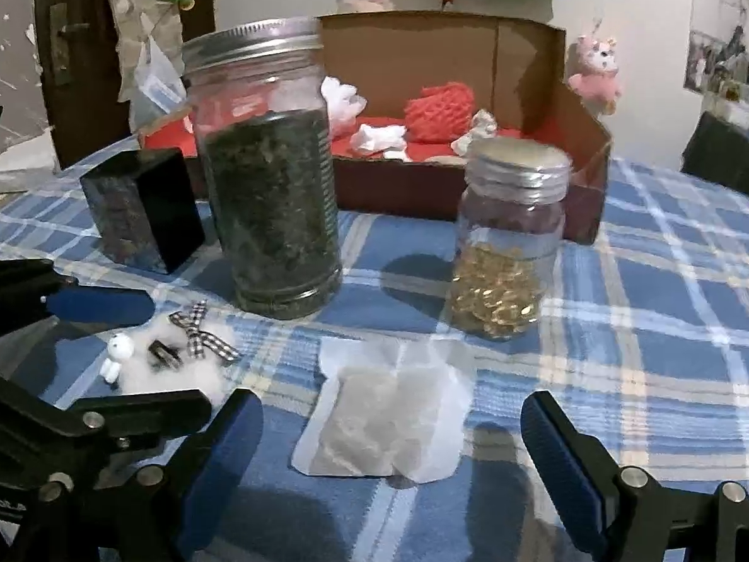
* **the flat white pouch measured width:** 6 centimeters
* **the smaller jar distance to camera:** 14 centimeters
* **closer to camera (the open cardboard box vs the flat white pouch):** the flat white pouch
